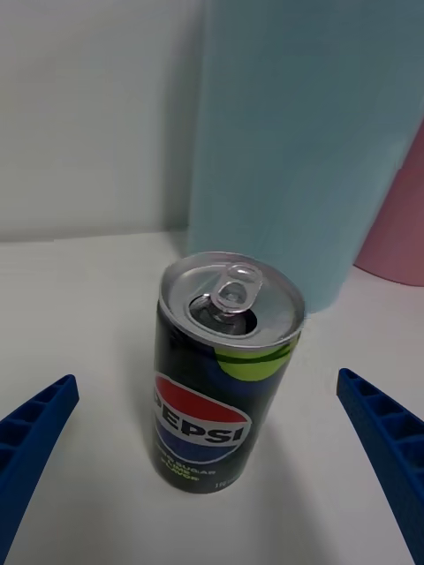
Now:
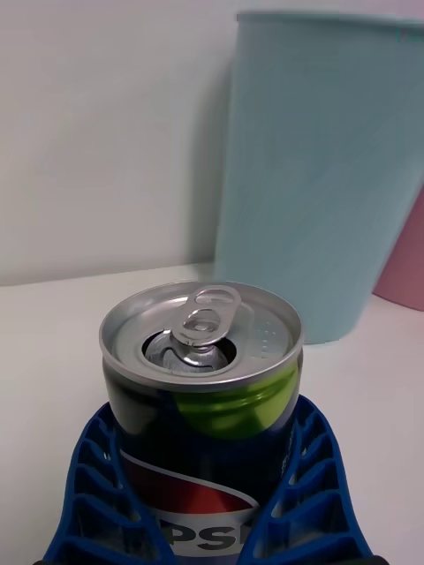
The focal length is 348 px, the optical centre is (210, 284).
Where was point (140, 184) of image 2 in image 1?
[108, 140]
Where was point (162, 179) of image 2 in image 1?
[131, 135]
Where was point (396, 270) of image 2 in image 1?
[376, 241]
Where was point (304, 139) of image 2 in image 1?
[279, 81]
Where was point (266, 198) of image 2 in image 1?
[239, 150]
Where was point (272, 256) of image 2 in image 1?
[245, 216]
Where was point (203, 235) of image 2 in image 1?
[177, 200]
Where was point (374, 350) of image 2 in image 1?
[351, 321]
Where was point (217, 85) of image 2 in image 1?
[192, 30]
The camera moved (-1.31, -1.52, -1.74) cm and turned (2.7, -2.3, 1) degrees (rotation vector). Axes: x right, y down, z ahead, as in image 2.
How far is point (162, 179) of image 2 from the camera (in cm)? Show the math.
Match in image 1: (131, 135)
Lens distortion: small
Without the rotation = (131, 135) rotated by (-2.7, 2.3, -1) degrees = (145, 156)
Shift in y = 156 - 179 = -23 px
Pixels from centre = 156 - 284 = -128 px
Depth = (focal length * move down - pixels from centre * move ahead) / shift = (348 * (-1.52) - (-128) * (-1.74)) / (-23) = (-528.96 - 222.72) / (-23) = -751.68 / (-23) = 32.7 cm
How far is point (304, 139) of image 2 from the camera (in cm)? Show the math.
Match in image 1: (279, 81)
Lens distortion: small
Without the rotation = (279, 81) rotated by (-2.7, 2.3, -1) degrees = (288, 100)
Shift in y = 100 - 139 = -39 px
Pixels from centre = 100 - 284 = -184 px
Depth = (focal length * move down - pixels from centre * move ahead) / shift = (348 * (-1.52) - (-184) * (-1.74)) / (-39) = (-528.96 - 320.16) / (-39) = -849.12 / (-39) = 21.8 cm
